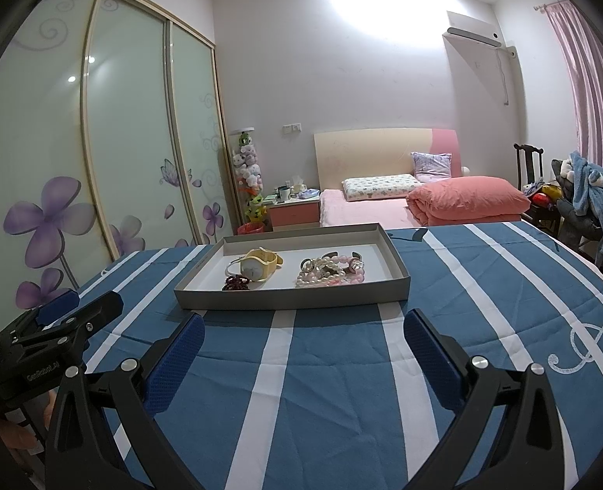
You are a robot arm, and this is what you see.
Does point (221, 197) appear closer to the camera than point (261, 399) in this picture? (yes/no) No
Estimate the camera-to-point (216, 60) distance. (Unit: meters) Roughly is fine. It's 1.8m away.
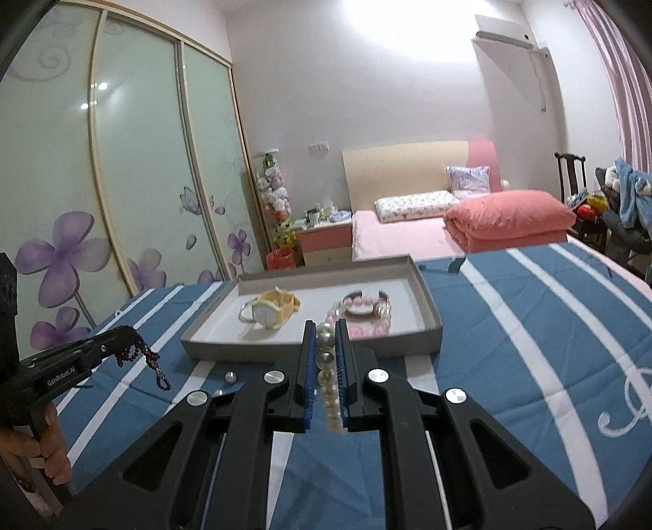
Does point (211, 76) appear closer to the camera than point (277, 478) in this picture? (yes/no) No
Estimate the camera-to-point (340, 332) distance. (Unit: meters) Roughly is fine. It's 0.1m away.
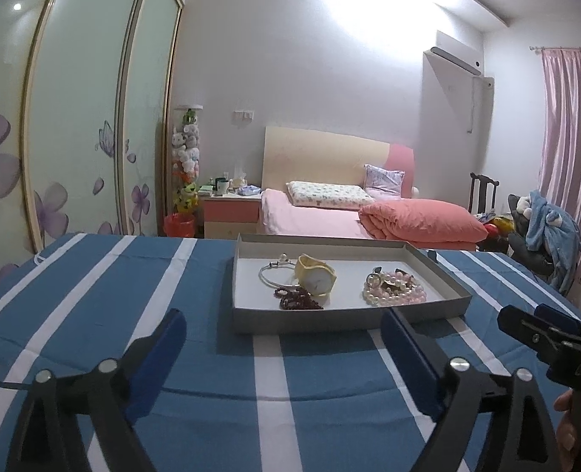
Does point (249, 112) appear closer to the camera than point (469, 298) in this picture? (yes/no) No
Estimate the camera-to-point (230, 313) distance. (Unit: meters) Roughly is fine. It's 0.3m away.
